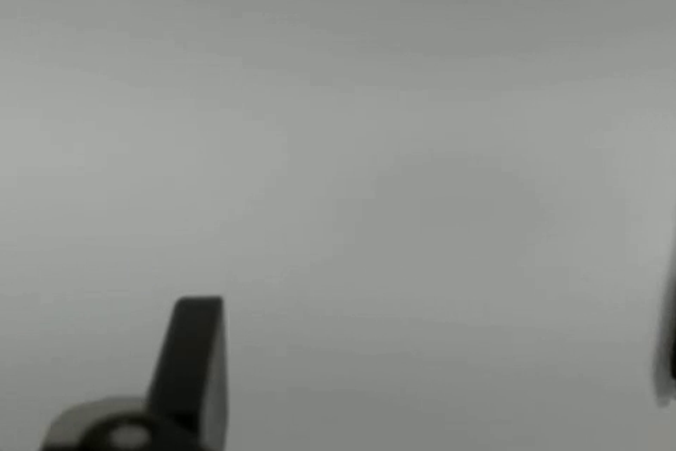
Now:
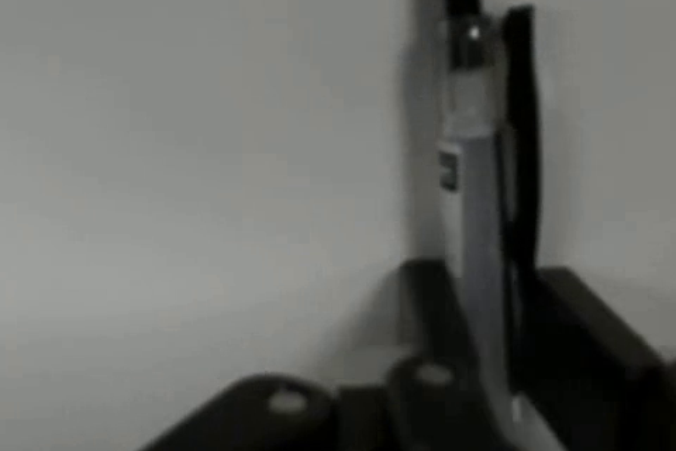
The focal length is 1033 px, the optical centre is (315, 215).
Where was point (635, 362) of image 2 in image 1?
on the gripper
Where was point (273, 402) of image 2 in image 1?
on the gripper
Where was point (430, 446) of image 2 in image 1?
on the gripper
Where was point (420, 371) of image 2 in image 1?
on the gripper
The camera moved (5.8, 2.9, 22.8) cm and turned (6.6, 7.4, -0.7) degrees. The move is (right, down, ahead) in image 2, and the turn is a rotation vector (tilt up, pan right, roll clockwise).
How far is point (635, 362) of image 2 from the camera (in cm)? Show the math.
Same point in image 1: it moves with the camera, so can't triangulate
Estimated depth ≈ 13.4 cm
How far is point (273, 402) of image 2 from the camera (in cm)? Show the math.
Same point in image 1: it moves with the camera, so can't triangulate
Estimated depth ≈ 12.0 cm
